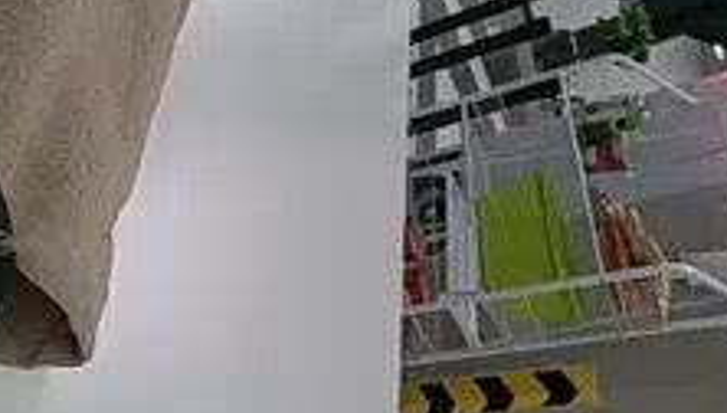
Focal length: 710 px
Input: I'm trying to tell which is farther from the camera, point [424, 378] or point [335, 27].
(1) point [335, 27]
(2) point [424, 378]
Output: (2)
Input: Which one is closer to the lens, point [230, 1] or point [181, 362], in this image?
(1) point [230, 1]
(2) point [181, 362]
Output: (2)
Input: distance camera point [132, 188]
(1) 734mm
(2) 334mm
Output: (2)
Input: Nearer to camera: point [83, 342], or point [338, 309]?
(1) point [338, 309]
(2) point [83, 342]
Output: (2)
